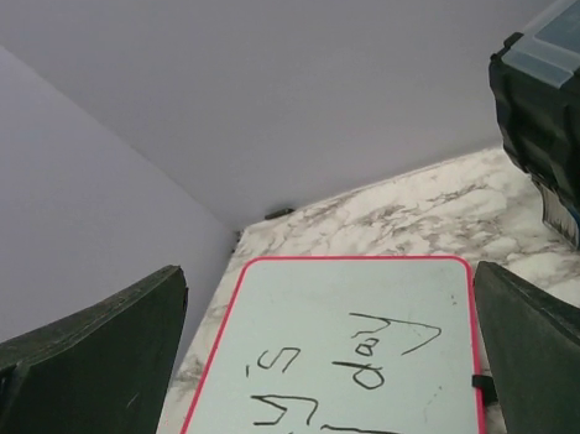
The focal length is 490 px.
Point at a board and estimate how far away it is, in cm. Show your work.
Pixel: (336, 397)
Edge pixels: (200, 380), (470, 380)
Apparent span = 470 - 200 = 270 px
Real span ~ 28.9 cm
Depth = focal length * real span / apparent span = 490 * 28.9 / 270 = 52.4 cm
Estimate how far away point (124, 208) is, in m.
0.941
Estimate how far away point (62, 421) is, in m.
0.080
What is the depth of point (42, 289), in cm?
79.4
